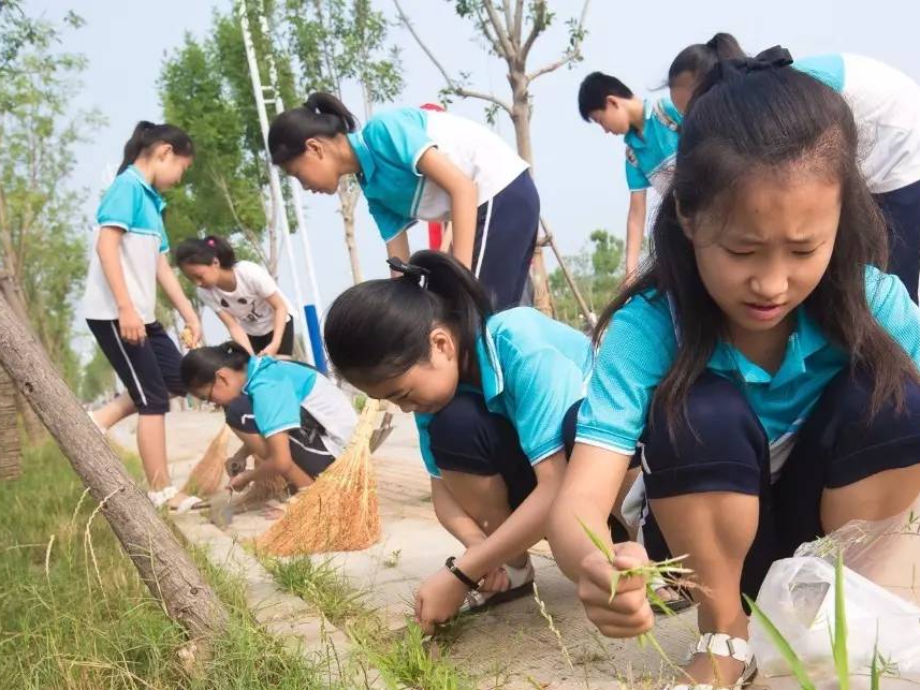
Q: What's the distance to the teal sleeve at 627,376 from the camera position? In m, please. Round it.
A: 1.2m
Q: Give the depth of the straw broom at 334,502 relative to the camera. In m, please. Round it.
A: 2.4m
